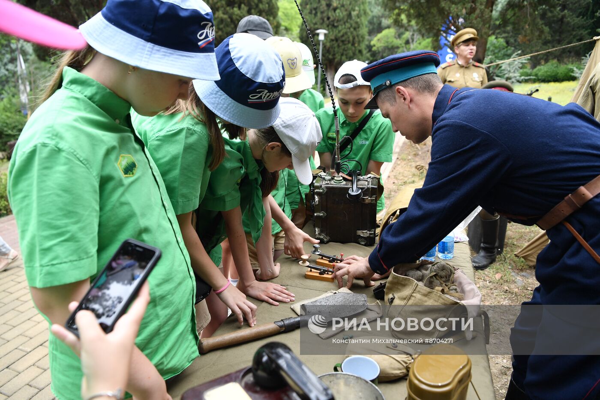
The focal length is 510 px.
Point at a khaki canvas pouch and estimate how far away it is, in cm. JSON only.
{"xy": [427, 296], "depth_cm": 124.7}
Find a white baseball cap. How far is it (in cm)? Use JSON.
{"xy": [298, 135], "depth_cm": 133.7}
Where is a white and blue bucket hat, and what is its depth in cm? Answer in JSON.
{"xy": [245, 82], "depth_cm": 113.5}
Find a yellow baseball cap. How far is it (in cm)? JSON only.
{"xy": [290, 64], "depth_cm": 204.7}
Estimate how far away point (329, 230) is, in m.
1.749
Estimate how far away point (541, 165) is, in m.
1.059
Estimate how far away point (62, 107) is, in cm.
81.1
